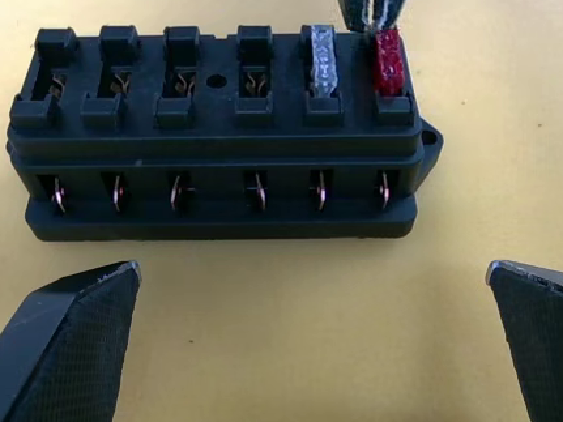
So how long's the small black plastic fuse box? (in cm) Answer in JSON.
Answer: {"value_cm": 10.3}
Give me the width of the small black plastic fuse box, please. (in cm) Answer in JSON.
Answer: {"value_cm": 5.1}
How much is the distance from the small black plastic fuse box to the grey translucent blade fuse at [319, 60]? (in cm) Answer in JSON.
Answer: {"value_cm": 2.9}
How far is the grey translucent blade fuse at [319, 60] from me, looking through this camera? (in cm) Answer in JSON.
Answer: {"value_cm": 11.9}
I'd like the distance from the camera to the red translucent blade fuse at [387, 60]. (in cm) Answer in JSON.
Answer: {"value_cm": 11.7}
